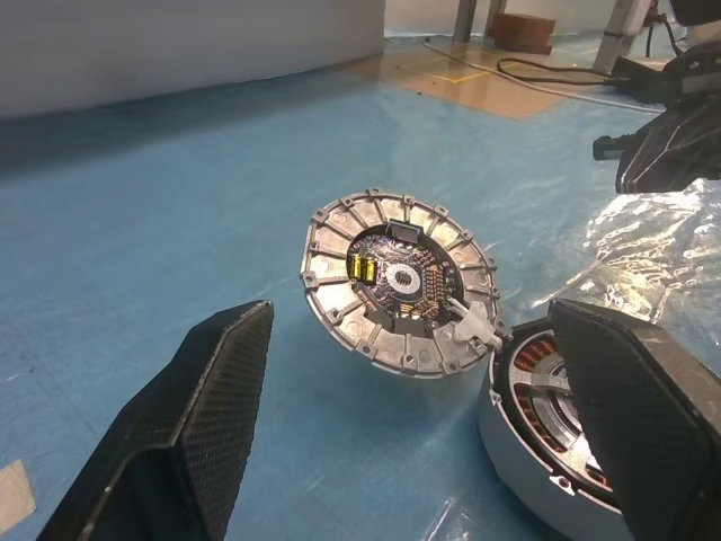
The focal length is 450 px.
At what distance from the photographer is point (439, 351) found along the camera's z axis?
0.168 m

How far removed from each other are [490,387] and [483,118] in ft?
1.540

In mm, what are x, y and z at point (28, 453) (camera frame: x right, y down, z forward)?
(-135, 73, 176)

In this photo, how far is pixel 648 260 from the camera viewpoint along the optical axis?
0.997ft

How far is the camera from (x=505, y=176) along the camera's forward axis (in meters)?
0.408

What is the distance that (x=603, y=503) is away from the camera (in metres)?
0.127

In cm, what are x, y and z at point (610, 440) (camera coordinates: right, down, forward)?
(4.5, 3.0, 7.9)

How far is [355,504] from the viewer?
16.2 cm

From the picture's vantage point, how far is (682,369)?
67 millimetres

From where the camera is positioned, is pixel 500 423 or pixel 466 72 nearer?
pixel 500 423

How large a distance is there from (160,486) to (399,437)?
0.449 feet

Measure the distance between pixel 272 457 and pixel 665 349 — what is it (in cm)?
14.8

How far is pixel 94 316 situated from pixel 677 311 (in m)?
0.337

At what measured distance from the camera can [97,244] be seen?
29.8 centimetres

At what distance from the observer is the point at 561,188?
15.46 inches

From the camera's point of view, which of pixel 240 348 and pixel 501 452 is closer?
pixel 240 348

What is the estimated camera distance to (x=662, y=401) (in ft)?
0.215

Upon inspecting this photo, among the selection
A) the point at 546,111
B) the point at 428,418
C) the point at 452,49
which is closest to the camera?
the point at 428,418

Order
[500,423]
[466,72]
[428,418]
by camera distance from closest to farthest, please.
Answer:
1. [500,423]
2. [428,418]
3. [466,72]

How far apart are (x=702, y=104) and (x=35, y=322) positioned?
0.344 m

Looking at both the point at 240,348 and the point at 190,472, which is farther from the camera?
the point at 240,348

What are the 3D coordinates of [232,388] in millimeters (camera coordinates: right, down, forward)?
(-23, 21, 79)

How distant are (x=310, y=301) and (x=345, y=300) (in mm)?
14
